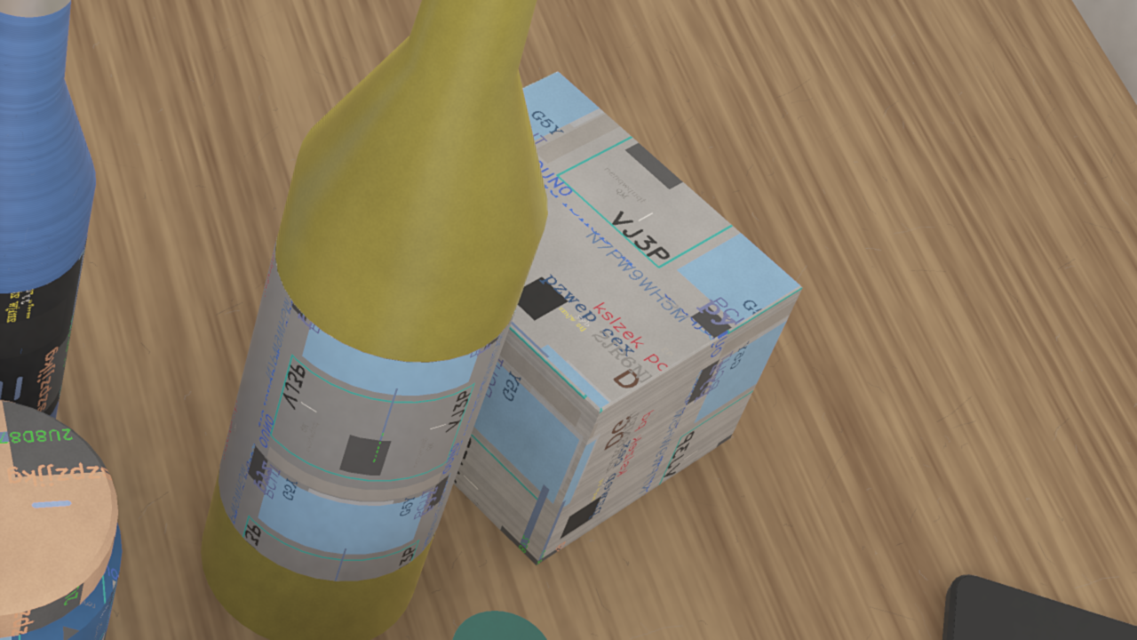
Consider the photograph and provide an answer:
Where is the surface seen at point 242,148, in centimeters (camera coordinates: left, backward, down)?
(13.1, -98.6, -6.9)

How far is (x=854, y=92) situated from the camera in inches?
43.78

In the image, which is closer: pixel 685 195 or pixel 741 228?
pixel 685 195

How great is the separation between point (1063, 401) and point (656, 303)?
0.232 m

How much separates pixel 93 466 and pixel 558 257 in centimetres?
21.2

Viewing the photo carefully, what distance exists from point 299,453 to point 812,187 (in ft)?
1.198

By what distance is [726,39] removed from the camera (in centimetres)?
111.4

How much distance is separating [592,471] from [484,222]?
0.586ft

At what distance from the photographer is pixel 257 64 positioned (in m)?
1.022

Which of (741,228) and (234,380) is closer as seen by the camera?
(234,380)

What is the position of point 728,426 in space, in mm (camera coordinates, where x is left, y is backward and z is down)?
(-61, -935, 40)

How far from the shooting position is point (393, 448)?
0.757 meters

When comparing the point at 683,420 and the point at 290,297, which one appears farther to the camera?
the point at 683,420

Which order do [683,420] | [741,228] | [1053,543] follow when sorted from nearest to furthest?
[683,420]
[1053,543]
[741,228]

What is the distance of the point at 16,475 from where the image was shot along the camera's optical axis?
0.703m

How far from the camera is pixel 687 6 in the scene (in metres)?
1.123

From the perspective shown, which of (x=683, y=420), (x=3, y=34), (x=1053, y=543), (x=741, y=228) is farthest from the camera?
(x=741, y=228)

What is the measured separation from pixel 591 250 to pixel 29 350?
0.204m

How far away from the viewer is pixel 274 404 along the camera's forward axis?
0.760m

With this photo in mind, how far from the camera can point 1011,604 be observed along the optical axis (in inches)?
36.09

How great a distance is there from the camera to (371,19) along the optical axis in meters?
1.060

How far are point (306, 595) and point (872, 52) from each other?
0.451 metres

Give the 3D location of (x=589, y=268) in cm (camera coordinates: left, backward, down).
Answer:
(-0.7, -86.4, -1.8)
